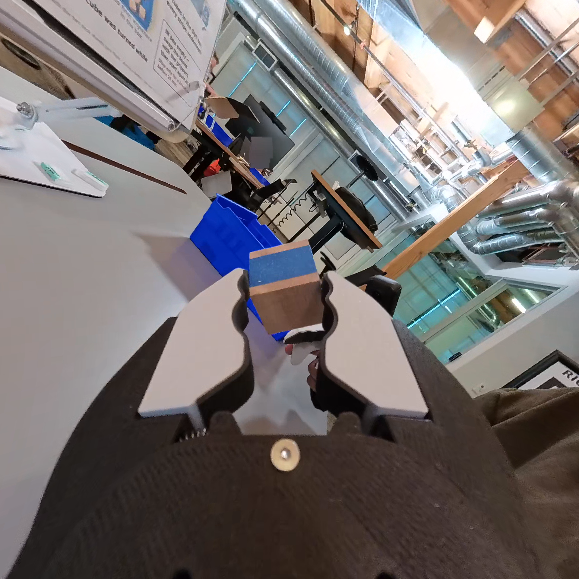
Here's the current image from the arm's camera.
distance from camera to point (364, 275), in feet? A rough figure will do. Digits only.
Answer: 7
distance from camera to point (527, 64), in feet? A rough figure will do. Digits only.
Answer: 8
distance from camera to point (577, 26), in feet? A rough figure will do. Digits only.
Answer: 6
distance from camera to point (559, 282), in feet? A rough figure will do. Digits only.
Answer: 9
distance from camera to point (292, 363), in feet? A rough figure will do. Digits only.
Answer: 1
Tell me which of point (202, 551) and point (222, 376) sits nearer to the lens.
Answer: point (202, 551)
Compute the norm of the vector from point (202, 551) to point (559, 282). Answer in feet. A rough figure will do. Digits only.
Answer: 13
